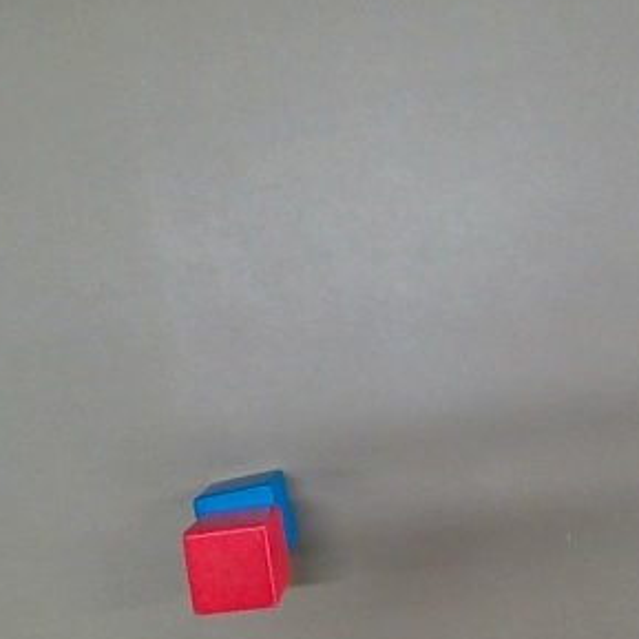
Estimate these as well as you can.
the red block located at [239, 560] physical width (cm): 6.0
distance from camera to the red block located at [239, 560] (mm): 479
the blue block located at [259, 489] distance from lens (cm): 52.9
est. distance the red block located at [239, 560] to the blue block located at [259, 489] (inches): 2.4
